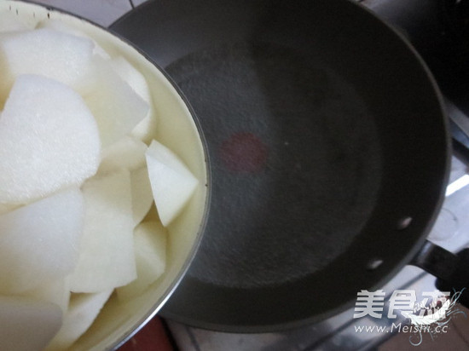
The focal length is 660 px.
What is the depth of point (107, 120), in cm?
28.8
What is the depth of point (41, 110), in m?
0.264
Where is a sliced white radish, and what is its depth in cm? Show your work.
Location: (106, 235)
Endpoints: (99, 290), (113, 173)
Apparent span = √((113 − 99)² + (290 − 173)²) = 118 px
Actual span ≈ 5.0 cm
Distance from the camera = focal length × actual span ÷ apparent span = 660 × 5.0 ÷ 118 = 28.0 cm
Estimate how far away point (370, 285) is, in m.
0.362
